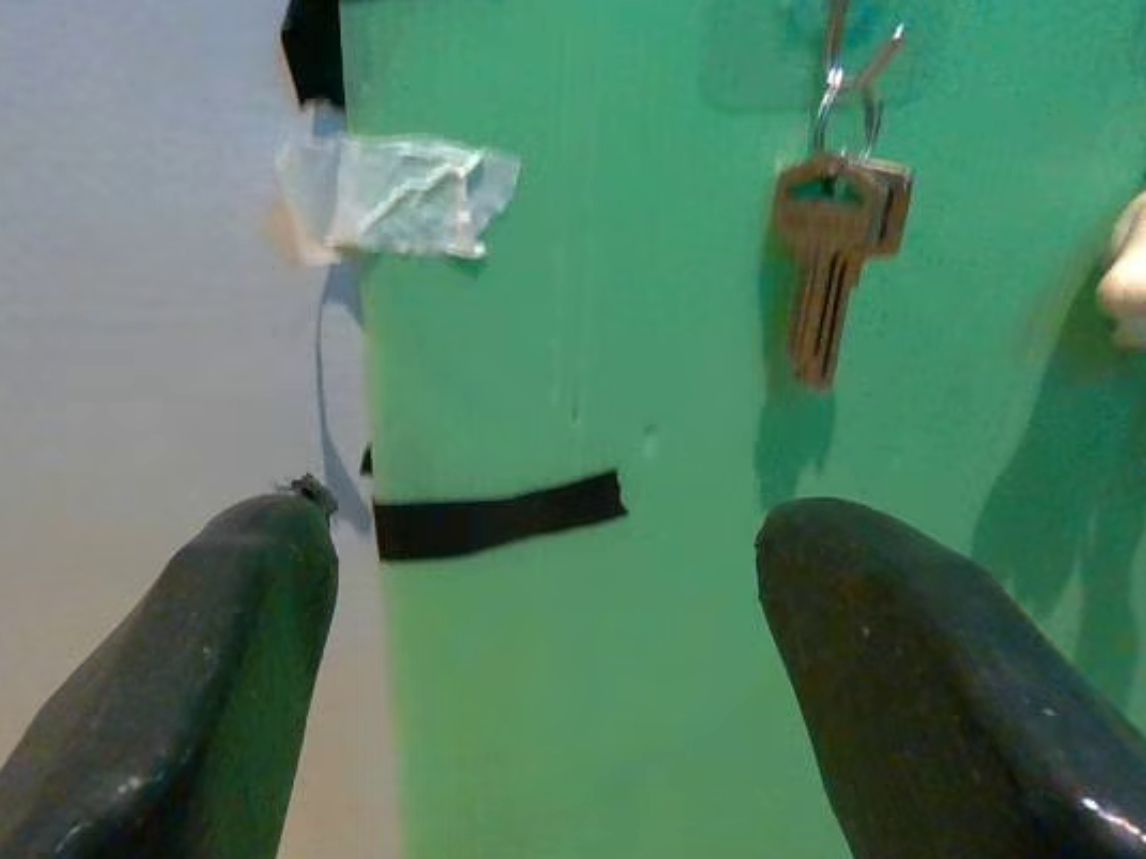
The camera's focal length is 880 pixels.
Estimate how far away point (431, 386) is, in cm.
19.9
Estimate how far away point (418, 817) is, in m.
0.26
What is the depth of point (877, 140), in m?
0.19
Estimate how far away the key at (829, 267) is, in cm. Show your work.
Real size ≈ 5.2 cm
Edge pixels: (825, 389), (834, 155)
Apparent size = √((834 − 825)² + (389 − 155)²) = 234 px
Depth = focal length × real size / apparent size = 880 × 5.2 / 234 = 19.6 cm
